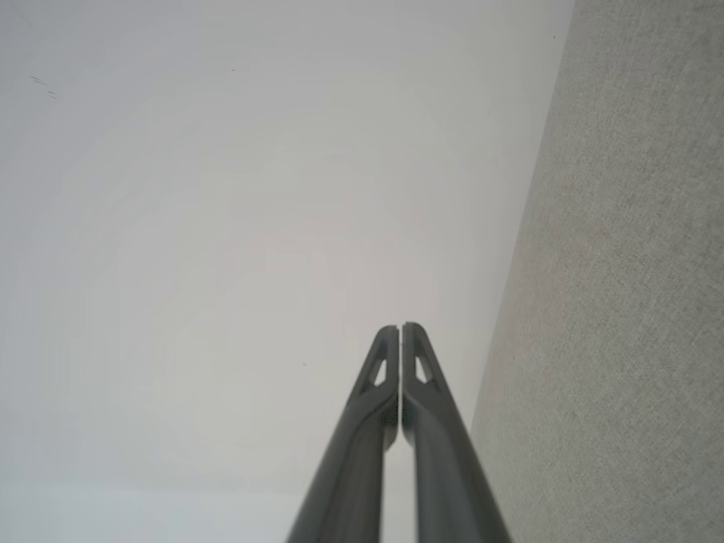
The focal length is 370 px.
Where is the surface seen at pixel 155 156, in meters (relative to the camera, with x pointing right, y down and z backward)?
(-0.260, -0.146, -0.491)

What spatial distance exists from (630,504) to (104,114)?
2.049ft

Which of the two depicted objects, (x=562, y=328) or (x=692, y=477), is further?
(x=562, y=328)

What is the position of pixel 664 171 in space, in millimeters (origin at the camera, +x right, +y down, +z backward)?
(150, -50, -170)

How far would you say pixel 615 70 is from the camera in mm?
217

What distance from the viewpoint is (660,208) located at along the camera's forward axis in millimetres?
172

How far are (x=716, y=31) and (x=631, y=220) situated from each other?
93 millimetres

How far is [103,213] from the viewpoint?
52.1 cm

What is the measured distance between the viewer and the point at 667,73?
17.0 cm

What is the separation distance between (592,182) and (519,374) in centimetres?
20.5

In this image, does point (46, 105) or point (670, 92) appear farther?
point (46, 105)

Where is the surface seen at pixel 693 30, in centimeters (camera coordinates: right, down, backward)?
(15.3, -11.2, -15.3)

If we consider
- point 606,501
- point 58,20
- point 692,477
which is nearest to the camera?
point 692,477

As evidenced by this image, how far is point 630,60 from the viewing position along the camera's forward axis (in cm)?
20.2

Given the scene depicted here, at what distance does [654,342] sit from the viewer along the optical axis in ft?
0.572

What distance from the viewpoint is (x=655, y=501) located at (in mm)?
171

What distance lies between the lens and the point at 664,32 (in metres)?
0.173

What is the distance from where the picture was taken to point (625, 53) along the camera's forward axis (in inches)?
8.14

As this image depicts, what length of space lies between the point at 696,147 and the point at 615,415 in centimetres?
15.0

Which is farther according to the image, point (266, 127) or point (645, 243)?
point (266, 127)

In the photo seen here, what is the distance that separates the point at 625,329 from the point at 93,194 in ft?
1.980

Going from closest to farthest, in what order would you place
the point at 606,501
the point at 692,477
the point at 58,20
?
the point at 692,477 → the point at 606,501 → the point at 58,20
